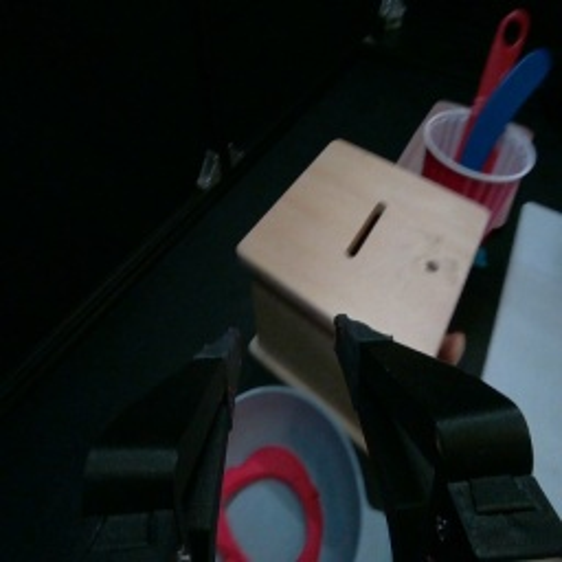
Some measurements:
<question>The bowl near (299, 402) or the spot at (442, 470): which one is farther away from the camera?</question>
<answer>Looks like the bowl near (299, 402).</answer>
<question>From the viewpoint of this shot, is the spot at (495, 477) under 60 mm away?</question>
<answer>no</answer>
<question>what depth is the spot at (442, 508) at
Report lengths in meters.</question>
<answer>Looks like 0.073 m.</answer>
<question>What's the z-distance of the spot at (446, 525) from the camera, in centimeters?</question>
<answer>I'd say 7.2 cm.</answer>
